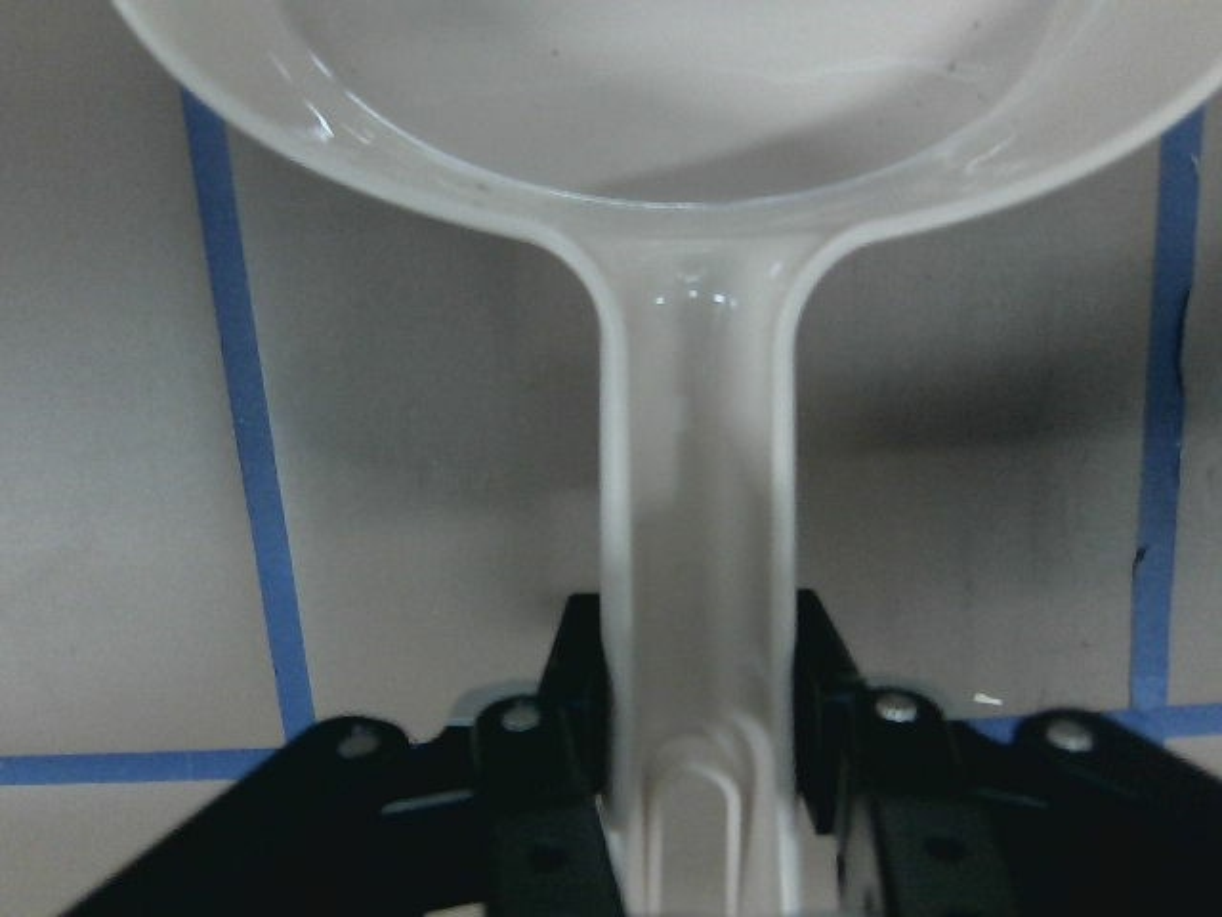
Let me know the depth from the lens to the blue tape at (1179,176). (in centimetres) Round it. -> Roughly 22 cm
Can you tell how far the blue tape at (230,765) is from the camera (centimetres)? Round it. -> Roughly 25 cm
